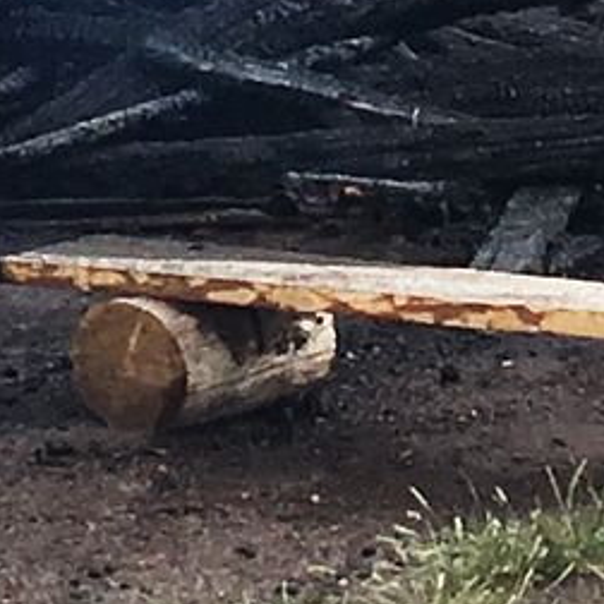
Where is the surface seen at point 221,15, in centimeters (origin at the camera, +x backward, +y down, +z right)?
(-1083, -119, -33)

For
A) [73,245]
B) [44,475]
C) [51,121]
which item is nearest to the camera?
[44,475]

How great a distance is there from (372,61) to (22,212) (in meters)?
1.58

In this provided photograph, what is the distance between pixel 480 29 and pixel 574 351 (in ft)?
8.02

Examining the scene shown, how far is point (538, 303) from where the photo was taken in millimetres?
6881

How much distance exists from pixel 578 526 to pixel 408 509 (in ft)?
2.16

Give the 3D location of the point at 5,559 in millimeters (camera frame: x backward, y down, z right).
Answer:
(-6519, 642, -737)

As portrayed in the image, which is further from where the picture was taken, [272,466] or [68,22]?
[68,22]

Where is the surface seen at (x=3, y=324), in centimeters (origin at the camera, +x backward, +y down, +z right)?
(-895, 8, -102)

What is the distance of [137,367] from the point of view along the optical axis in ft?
24.0

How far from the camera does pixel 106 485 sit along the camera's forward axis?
277 inches

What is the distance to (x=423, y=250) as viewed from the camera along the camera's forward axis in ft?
31.3

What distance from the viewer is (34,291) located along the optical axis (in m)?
9.43

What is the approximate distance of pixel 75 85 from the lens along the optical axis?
36.4 feet

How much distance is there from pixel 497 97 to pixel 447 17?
30.2 inches

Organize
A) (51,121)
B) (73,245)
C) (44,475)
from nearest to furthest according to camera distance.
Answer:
1. (44,475)
2. (73,245)
3. (51,121)

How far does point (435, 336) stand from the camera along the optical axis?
8629 millimetres

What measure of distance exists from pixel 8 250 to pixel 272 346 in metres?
2.64

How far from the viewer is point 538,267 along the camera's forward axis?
353 inches

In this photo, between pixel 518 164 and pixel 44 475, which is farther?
pixel 518 164

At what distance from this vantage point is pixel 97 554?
257 inches

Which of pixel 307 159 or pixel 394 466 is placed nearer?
pixel 394 466

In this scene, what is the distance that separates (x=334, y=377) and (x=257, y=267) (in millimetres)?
807
